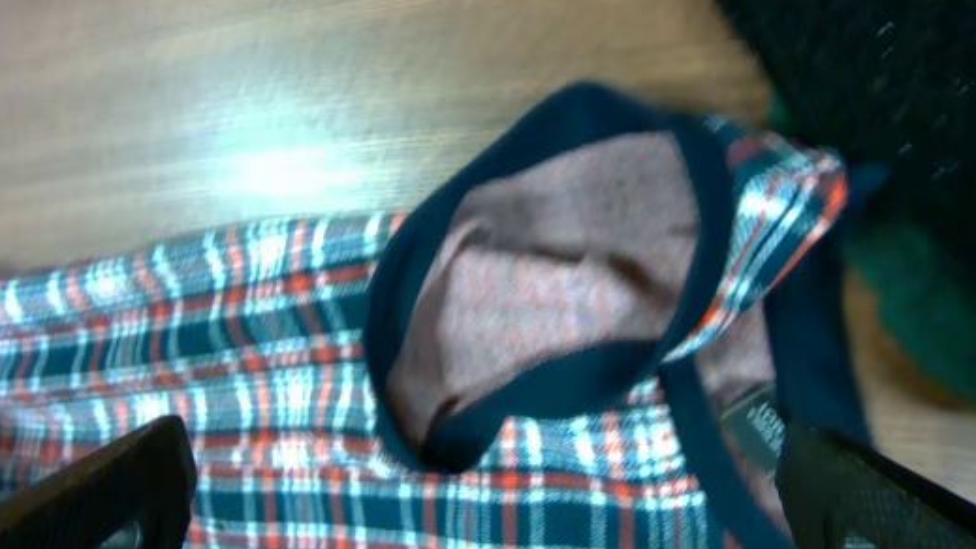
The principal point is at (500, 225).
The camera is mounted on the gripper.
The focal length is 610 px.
Estimate the position of the plaid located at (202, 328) with respect to the gripper's fingertips: three numbers x, y, z in mm, camera axes x right, y down, z forward.
(-151, 17, 213)
